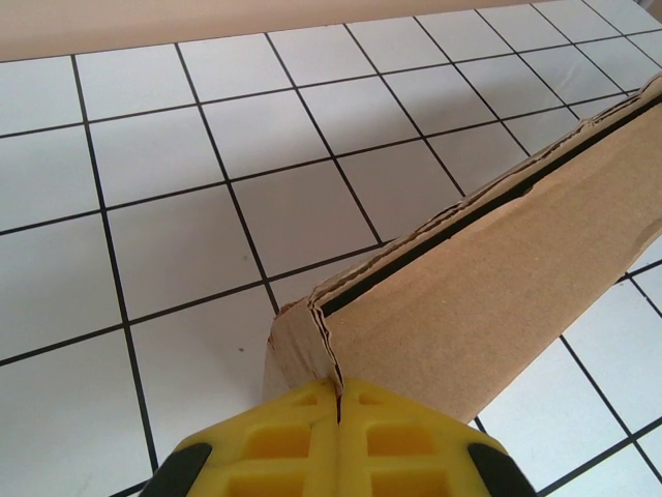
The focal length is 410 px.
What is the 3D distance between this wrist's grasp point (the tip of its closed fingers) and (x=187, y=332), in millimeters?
212

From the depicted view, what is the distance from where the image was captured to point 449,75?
0.471 meters

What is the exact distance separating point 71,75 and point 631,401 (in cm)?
55.3

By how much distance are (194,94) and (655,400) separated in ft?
1.530

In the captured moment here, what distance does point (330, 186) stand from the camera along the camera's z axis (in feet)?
1.190

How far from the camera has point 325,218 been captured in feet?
1.128

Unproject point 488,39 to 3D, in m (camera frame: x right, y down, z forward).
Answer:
(0.206, -0.271, 0.522)

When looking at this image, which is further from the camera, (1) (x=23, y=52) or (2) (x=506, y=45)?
(2) (x=506, y=45)

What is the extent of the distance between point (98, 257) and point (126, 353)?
0.079 metres

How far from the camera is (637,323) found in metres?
0.333

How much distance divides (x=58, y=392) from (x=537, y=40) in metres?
0.642

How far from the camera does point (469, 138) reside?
0.421m

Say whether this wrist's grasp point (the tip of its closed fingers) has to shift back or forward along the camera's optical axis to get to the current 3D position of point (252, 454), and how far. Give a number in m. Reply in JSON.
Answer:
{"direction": "back", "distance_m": 0.025}

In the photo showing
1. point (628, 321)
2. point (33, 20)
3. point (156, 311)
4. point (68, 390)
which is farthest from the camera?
point (33, 20)

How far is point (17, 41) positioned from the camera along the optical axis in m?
0.384

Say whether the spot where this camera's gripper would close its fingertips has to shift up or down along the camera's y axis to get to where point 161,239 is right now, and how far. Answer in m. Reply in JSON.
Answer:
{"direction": "up", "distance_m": 0.043}

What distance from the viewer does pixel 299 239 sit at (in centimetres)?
33.0

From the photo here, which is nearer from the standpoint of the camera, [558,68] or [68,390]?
[68,390]

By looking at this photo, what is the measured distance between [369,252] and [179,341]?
0.518ft

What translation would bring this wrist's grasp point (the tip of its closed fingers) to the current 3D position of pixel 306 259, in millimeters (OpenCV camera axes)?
(-19, -28, 228)

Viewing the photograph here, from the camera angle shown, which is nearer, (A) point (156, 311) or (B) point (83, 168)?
(A) point (156, 311)

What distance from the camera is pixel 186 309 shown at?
288 mm

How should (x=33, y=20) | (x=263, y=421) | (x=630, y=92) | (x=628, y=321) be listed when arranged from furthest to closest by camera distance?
1. (x=630, y=92)
2. (x=33, y=20)
3. (x=628, y=321)
4. (x=263, y=421)

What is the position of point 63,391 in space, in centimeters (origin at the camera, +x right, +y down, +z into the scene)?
(-16.4, 8.7, 25.1)

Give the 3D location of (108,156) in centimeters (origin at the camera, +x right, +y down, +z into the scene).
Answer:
(-18.8, -8.0, 34.6)

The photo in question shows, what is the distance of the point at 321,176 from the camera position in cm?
36.7

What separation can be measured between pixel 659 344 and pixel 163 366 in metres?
0.378
